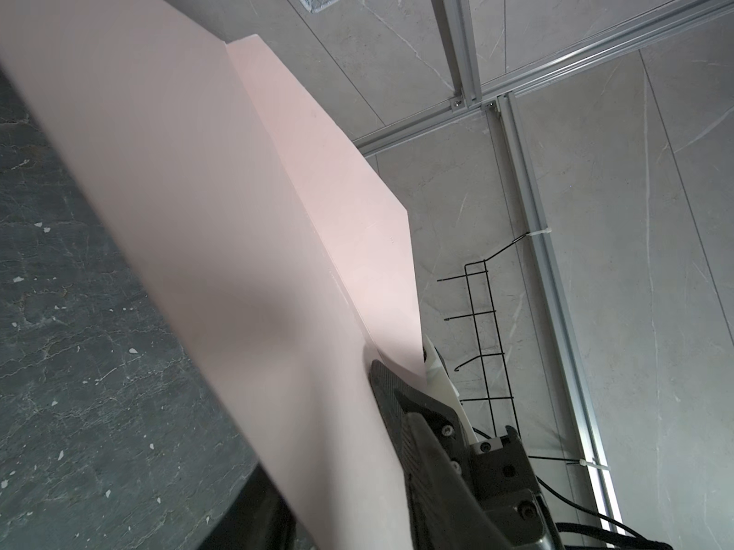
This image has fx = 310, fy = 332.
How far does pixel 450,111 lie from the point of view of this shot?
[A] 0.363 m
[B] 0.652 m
[B] 0.652 m
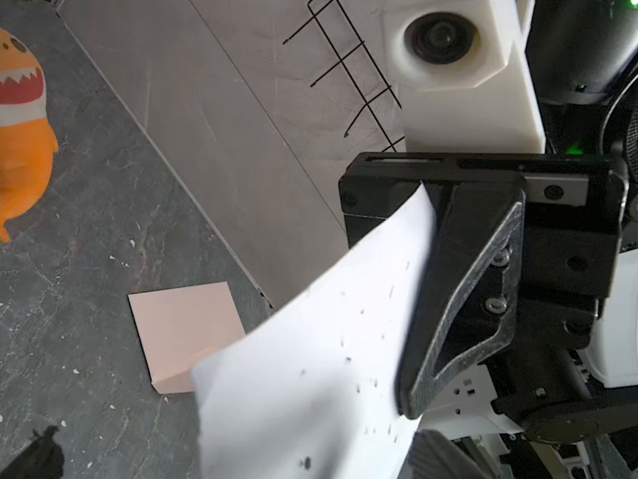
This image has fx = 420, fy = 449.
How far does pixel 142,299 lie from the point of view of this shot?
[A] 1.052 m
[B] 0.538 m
[B] 0.538 m
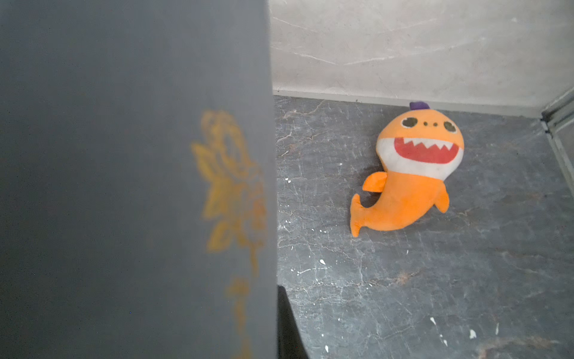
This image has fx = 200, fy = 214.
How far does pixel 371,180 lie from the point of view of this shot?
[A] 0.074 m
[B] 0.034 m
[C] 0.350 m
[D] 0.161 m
[C] 0.350 m
